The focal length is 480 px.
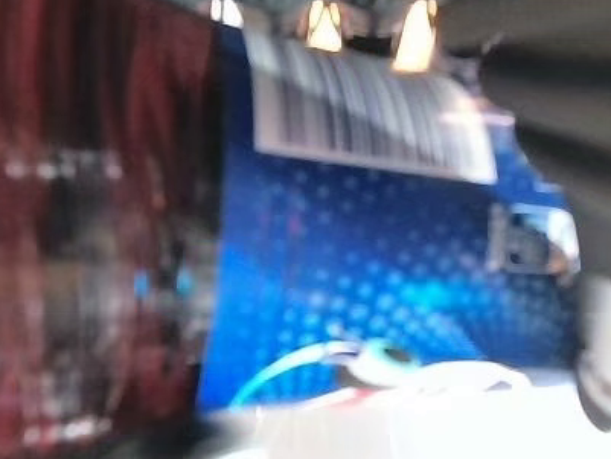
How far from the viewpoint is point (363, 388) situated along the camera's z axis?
73 mm

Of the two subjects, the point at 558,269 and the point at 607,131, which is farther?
the point at 558,269

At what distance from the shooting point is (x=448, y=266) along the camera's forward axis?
0.075m

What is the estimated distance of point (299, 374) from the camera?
0.070 metres

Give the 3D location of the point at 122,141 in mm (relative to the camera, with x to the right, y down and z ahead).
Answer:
(-22, -10, 61)

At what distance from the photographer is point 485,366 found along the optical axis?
78mm

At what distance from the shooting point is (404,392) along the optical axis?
7.5cm

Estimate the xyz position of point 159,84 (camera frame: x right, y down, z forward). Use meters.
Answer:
(-0.018, -0.018, 0.064)

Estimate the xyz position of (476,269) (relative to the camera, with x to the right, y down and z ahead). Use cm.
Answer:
(2.8, 0.6, 7.6)

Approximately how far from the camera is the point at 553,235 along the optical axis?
79 millimetres

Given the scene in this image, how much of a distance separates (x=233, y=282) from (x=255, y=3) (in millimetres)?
49

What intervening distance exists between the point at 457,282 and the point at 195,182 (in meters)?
0.043

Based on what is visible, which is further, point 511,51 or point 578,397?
point 578,397

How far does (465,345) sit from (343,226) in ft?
0.098

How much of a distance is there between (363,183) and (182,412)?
4.2 cm

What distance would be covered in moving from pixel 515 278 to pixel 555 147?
0.080 feet

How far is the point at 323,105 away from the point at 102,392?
4.9 cm

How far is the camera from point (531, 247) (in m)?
0.078

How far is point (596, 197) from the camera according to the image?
0.197ft

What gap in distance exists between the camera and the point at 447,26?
2.50 inches

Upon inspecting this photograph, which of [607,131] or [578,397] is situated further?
[578,397]
